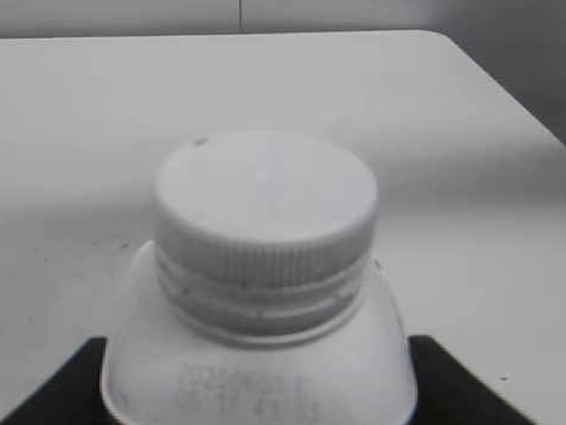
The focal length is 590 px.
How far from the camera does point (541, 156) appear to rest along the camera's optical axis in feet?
1.237

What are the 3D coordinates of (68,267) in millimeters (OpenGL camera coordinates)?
(-100, -25, -270)

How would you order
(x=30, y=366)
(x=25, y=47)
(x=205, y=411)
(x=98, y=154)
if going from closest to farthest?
(x=205, y=411), (x=30, y=366), (x=98, y=154), (x=25, y=47)

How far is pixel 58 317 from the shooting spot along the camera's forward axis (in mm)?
244

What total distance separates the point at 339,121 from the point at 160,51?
0.188m

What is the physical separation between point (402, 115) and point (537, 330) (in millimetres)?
202

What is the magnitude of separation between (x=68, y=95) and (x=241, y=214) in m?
0.371

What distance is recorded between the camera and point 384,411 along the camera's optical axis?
0.326 feet

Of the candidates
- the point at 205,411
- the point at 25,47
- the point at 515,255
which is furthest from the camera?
the point at 25,47

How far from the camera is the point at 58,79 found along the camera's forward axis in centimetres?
44.4

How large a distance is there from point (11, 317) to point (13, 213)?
0.260ft

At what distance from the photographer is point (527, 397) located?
8.85 inches

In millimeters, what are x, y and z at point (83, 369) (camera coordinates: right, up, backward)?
(-35, -27, -102)

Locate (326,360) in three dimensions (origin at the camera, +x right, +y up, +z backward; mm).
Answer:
(7, -24, -98)

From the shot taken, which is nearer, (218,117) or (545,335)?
(545,335)

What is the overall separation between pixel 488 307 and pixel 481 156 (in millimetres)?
138

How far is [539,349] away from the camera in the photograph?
0.803 feet

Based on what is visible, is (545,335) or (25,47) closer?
(545,335)

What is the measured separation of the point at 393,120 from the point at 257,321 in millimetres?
334

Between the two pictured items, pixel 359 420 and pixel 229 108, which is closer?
pixel 359 420

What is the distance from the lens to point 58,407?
9.0 centimetres

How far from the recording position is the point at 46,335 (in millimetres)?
235

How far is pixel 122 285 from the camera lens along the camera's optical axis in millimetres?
262
